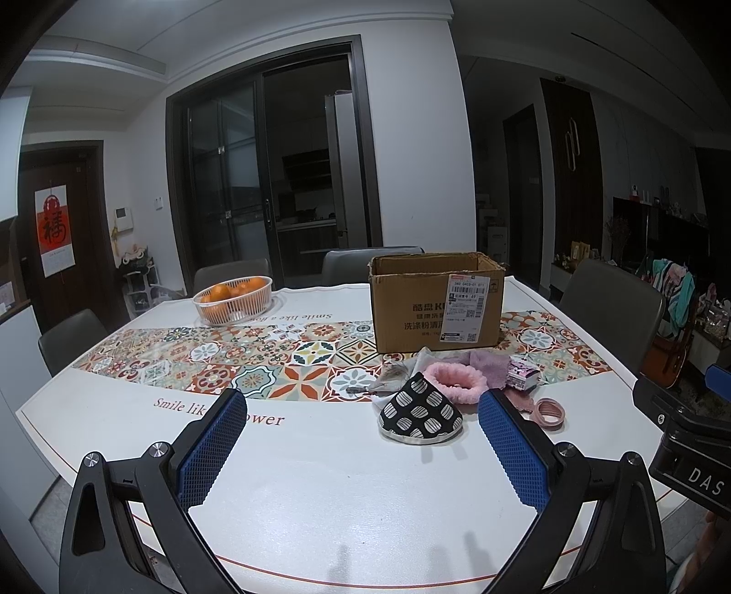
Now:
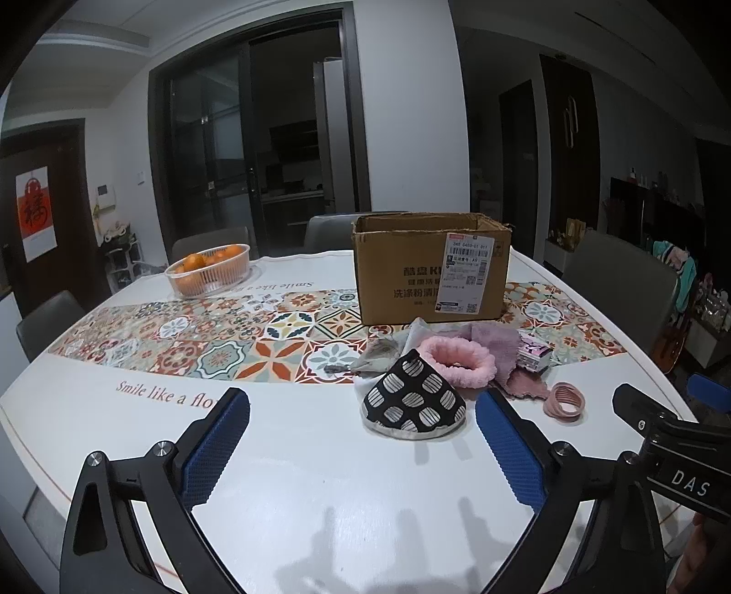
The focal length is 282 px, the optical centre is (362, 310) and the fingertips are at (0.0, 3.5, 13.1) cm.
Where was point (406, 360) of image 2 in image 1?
[413, 380]
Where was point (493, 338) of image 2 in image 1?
[487, 363]
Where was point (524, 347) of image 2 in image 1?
[513, 369]
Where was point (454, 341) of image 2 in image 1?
[453, 366]
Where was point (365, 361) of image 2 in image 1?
[381, 383]
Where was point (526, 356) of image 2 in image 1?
[515, 377]
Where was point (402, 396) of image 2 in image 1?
[410, 409]
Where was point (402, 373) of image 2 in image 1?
[410, 390]
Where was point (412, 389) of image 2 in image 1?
[418, 403]
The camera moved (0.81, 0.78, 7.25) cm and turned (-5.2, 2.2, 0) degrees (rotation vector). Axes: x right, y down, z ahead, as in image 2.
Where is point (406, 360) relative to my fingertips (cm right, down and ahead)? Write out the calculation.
Match in image 1: (413, 380)
Lens distortion: small
With the camera's turn undone = (413, 380) rotated by (5.2, -2.2, 0) degrees = (401, 353)
Shift in y = 353 - 360 = -7 px, too small to triangulate
Depth ~ 23.3 cm
Right of the camera = (x - centre x) * depth / focal length = (406 - 362) * 23.3 / 282 = 3.6 cm
Down from the camera = (y - centre y) * depth / focal length = (360 - 310) * 23.3 / 282 = 4.1 cm
Offset = (right, down, depth) - fingertips = (3.6, 4.1, 23.3) - (0.0, 3.5, 13.1) = (3.6, 0.6, 10.2) cm
Is that point where the fingertips would close? no
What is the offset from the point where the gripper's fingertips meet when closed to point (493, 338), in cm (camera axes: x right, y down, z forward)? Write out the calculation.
Match in image 1: (487, 363)
Lens distortion: too large to triangulate
Depth ~ 31.6 cm
Right of the camera ~ 16.0 cm
Down from the camera ~ 3.4 cm
Offset = (right, down, depth) - fingertips = (16.0, 3.4, 31.6) - (0.0, 3.5, 13.1) = (16.0, -0.1, 18.5) cm
Is that point where the fingertips would close? no
